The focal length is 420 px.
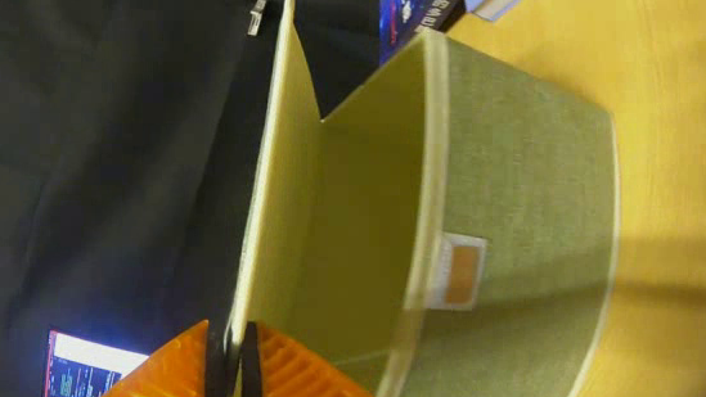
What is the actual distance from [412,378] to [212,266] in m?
0.945

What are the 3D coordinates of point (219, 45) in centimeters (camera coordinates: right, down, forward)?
(-33.1, -45.2, 97.9)

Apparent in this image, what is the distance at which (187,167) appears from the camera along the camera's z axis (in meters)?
0.993

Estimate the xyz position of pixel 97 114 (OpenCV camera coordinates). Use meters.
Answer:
(-0.658, -0.243, 0.932)

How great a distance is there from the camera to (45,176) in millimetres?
907

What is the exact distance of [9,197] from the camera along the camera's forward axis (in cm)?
88.0

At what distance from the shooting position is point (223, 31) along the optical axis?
977 millimetres

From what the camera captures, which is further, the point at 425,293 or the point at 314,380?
the point at 425,293

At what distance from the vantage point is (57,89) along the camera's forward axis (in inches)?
35.36

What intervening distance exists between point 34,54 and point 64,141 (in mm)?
327

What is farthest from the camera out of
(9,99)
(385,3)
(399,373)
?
(9,99)

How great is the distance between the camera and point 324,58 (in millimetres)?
1009

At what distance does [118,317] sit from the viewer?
0.977 metres

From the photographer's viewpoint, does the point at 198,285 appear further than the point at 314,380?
Yes

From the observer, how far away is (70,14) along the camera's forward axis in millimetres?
881

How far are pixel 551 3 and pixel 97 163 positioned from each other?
1.056 meters

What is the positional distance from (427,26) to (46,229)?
1067mm

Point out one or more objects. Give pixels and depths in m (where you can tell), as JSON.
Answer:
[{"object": "small tan label", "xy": [459, 273], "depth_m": 0.176}, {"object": "lit screen", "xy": [84, 375], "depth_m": 0.810}, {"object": "table", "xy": [702, 95]}, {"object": "storage box", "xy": [524, 211]}]
